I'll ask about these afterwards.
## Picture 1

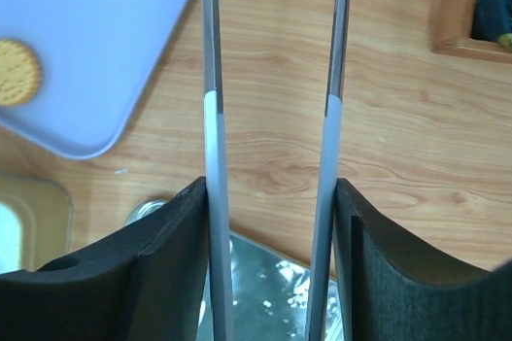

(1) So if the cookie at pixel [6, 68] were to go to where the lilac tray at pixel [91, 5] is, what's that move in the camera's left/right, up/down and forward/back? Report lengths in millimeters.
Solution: right: 60 mm; up: 47 mm; forward: 4 mm
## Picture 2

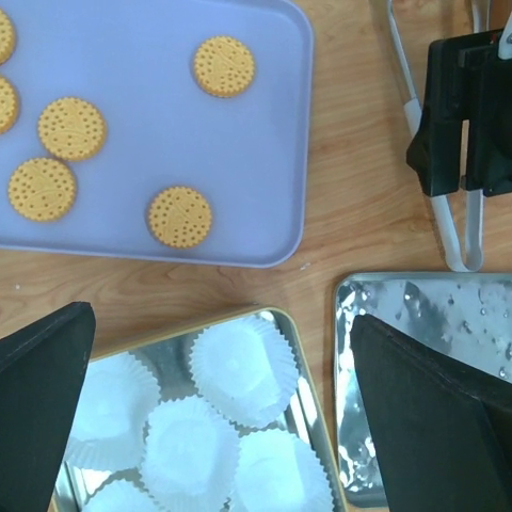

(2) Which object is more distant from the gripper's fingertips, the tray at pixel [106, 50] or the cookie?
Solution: the tray
